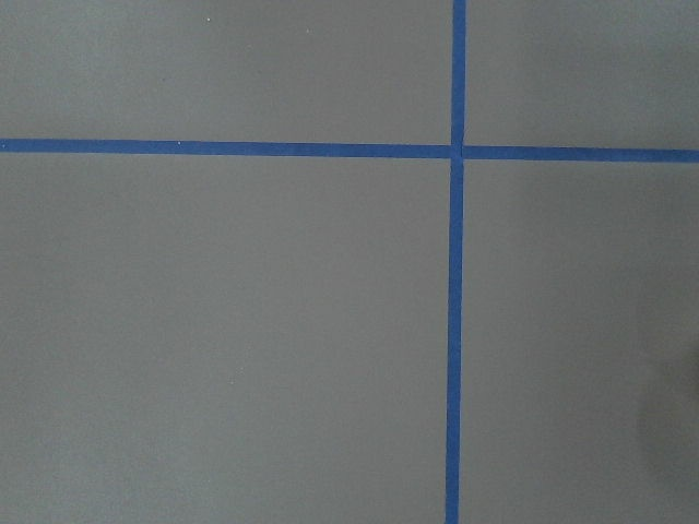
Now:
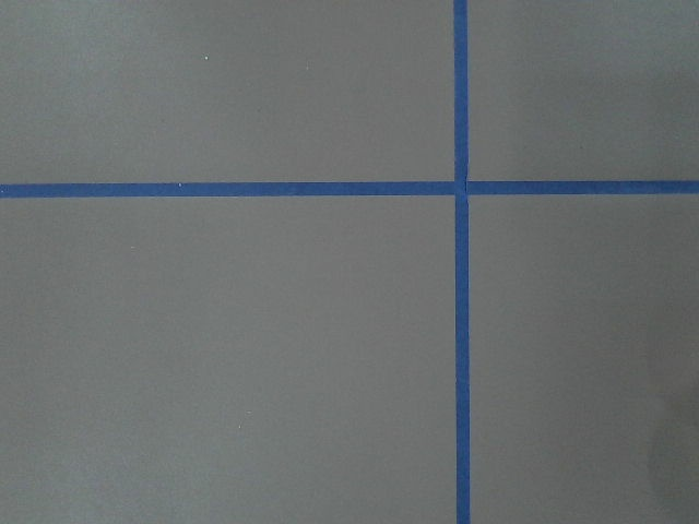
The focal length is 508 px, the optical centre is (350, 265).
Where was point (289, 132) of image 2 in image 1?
[289, 93]
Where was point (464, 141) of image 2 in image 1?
[461, 106]
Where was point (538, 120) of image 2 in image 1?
[535, 87]
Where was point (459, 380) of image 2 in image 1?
[451, 342]
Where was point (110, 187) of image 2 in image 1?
[110, 143]
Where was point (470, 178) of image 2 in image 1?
[466, 142]
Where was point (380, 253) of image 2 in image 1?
[376, 215]
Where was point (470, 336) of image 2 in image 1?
[463, 299]
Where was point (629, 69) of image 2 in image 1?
[625, 39]
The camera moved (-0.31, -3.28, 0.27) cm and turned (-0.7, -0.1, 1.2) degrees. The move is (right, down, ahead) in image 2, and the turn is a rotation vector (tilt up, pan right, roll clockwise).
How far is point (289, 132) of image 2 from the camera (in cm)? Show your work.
In image 1: (289, 93)
Lens distortion: small
Without the rotation = (289, 93) rotated by (0.7, 0.1, -1.2) degrees = (286, 87)
Disparity in y = 87 - 132 = -45 px
Pixels from centre = 87 - 265 = -178 px
Depth = (focal length * move down - pixels from centre * move ahead) / disparity = (508 * (-3.28) - (-178) * 0.27) / (-45) = (-1666.24 - (-48.06)) / (-45) = -1618.18 / (-45) = 36.0 cm
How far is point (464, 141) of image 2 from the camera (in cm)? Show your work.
In image 1: (461, 106)
Lens distortion: small
Without the rotation = (461, 106) rotated by (0.7, 0.1, -1.2) degrees = (459, 97)
Disparity in y = 97 - 141 = -44 px
Pixels from centre = 97 - 265 = -168 px
Depth = (focal length * move down - pixels from centre * move ahead) / disparity = (508 * (-3.28) - (-168) * 0.27) / (-44) = (-1666.24 - (-45.36)) / (-44) = -1620.88 / (-44) = 36.8 cm
